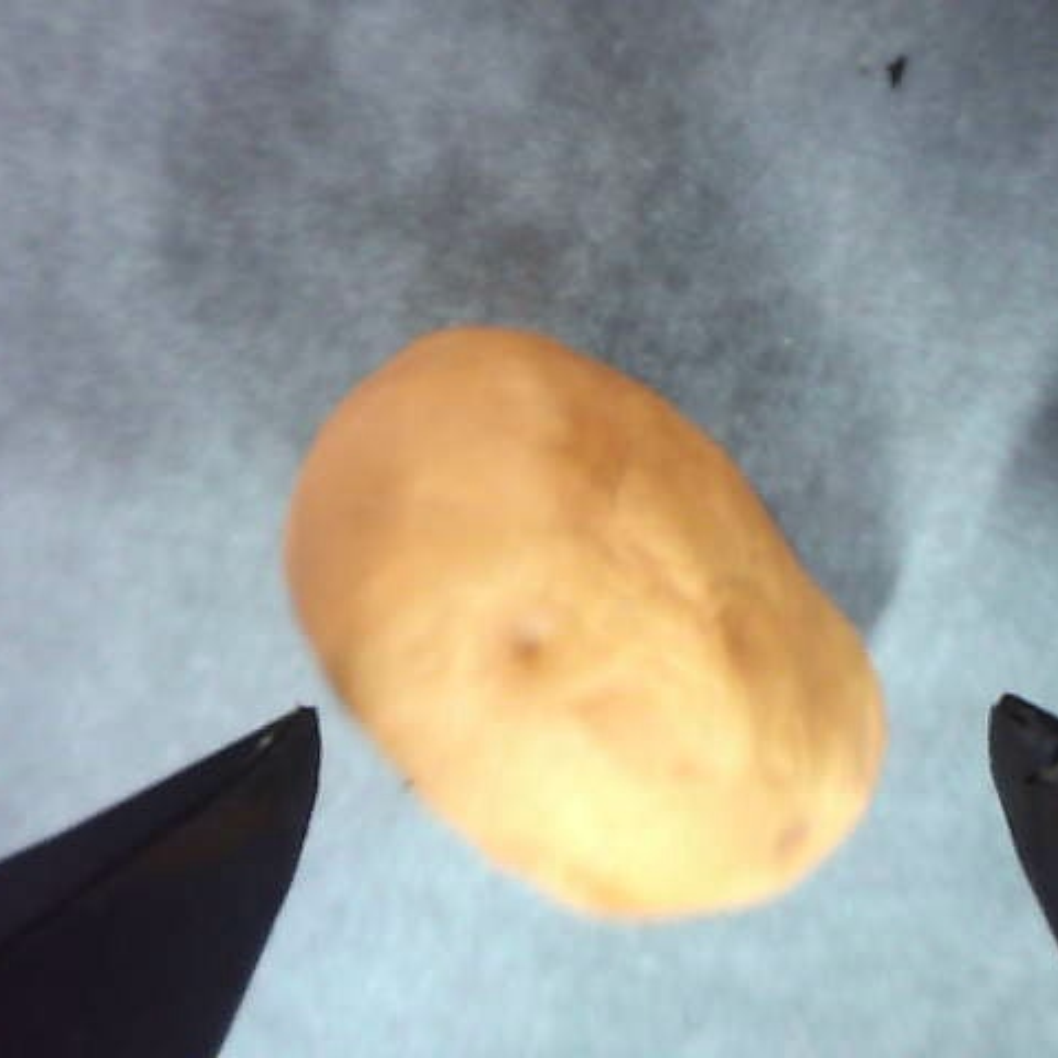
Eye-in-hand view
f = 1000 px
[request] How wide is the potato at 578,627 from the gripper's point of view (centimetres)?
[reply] 5.7
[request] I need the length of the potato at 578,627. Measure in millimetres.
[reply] 87
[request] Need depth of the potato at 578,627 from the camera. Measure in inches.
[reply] 4.5
